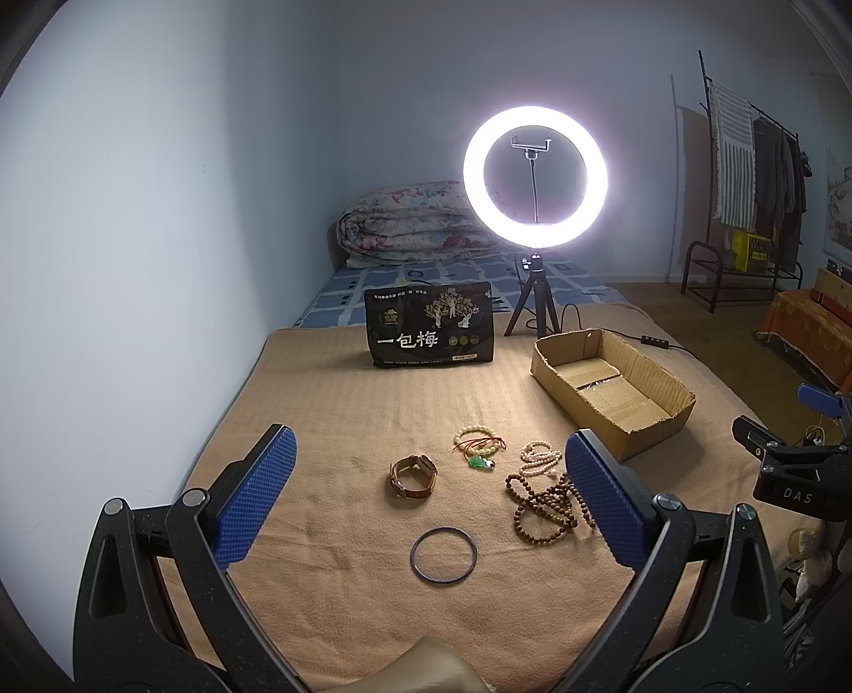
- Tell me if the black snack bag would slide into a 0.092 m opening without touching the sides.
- nope
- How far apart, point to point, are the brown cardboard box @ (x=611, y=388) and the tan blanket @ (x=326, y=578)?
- 0.517 m
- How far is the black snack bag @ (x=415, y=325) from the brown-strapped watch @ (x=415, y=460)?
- 0.276 m
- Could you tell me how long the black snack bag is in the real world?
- 0.236 m
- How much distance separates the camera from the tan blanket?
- 0.267 m
